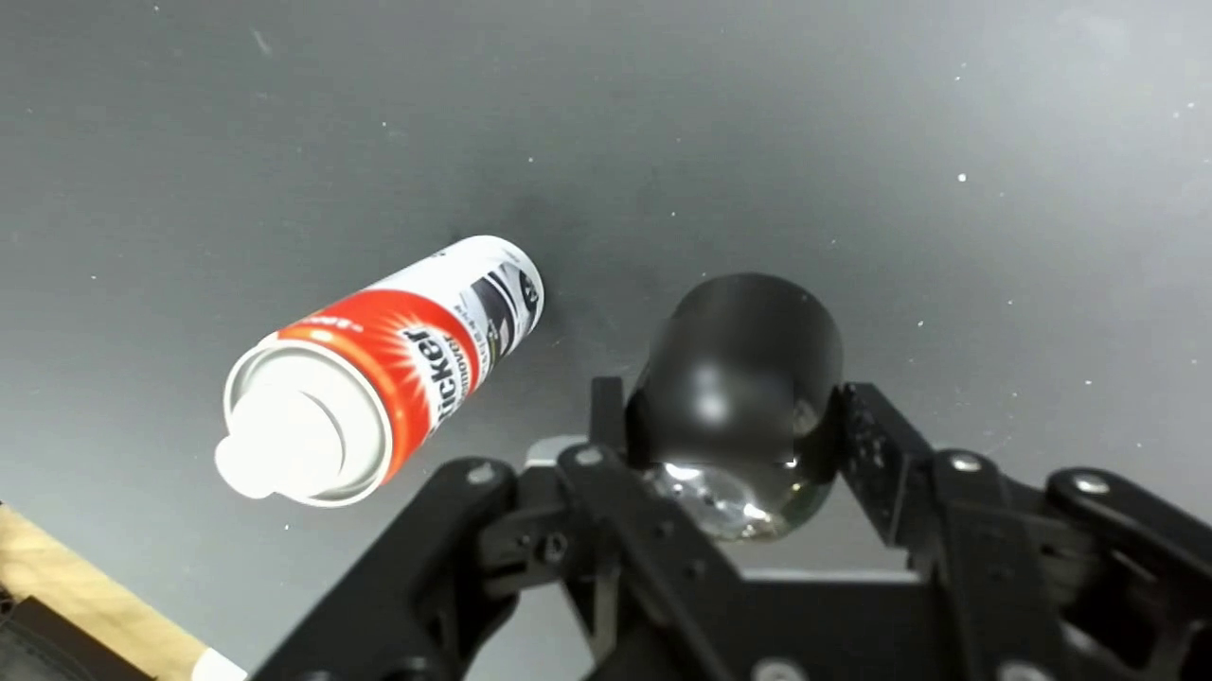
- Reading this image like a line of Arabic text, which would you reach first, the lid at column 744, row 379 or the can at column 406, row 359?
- The lid.
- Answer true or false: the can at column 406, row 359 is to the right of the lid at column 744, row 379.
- False.
